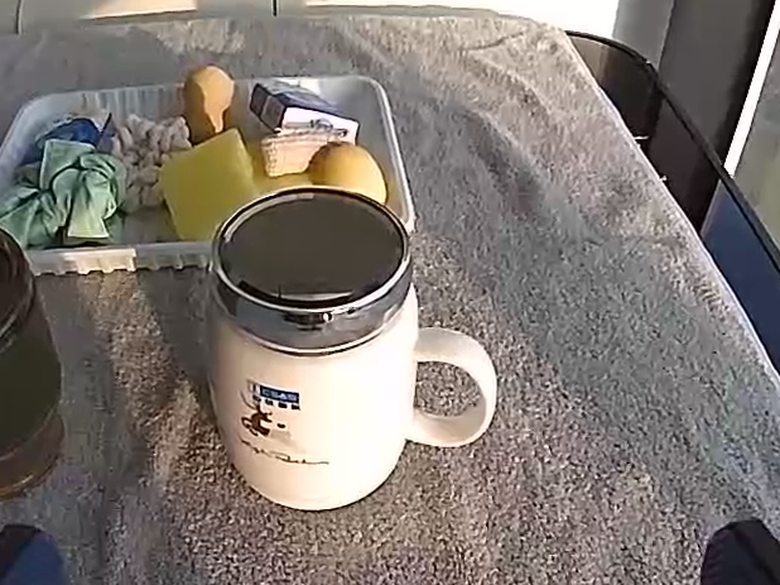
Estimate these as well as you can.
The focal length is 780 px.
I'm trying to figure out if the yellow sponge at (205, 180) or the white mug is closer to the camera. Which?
Going with the white mug.
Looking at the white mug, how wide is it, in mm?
Just about 92mm.
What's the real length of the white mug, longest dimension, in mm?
Around 130mm long.
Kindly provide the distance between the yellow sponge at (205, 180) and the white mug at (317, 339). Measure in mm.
About 207mm, straight-line.
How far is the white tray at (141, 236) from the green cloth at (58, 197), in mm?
Around 60mm.
